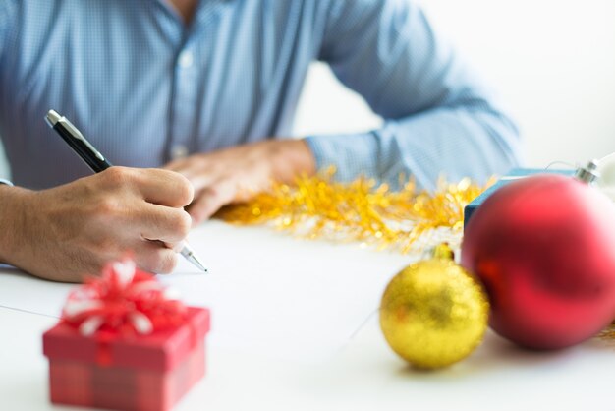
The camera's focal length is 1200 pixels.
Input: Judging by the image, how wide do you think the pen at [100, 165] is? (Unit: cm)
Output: approximately 1.0 cm
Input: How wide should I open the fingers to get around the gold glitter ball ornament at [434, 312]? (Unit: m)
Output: approximately 0.056 m
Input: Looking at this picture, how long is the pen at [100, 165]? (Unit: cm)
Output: approximately 13.9 cm
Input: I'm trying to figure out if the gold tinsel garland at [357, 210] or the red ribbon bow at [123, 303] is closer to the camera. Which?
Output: the red ribbon bow
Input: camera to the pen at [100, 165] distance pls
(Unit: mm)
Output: approximately 745 mm
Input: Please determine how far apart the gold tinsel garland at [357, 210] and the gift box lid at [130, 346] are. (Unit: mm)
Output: approximately 332 mm
